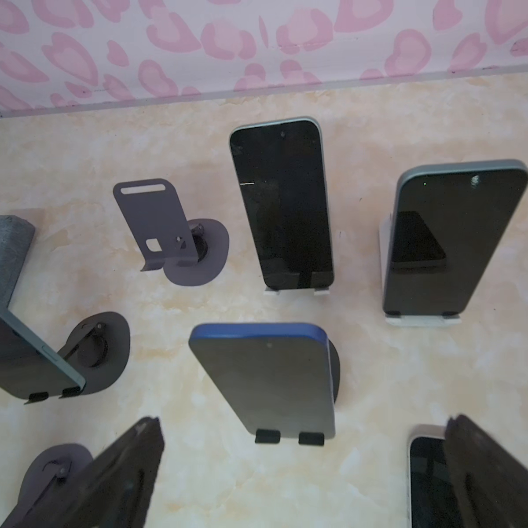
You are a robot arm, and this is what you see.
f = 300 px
Is less or more of the stand at 181,246 found on the photo's left half than on its right half? -> More
The stand at 181,246 should sit in the middle of the final image. Adding canvas is not allowed, only trimming: which side, right or left? -> Right
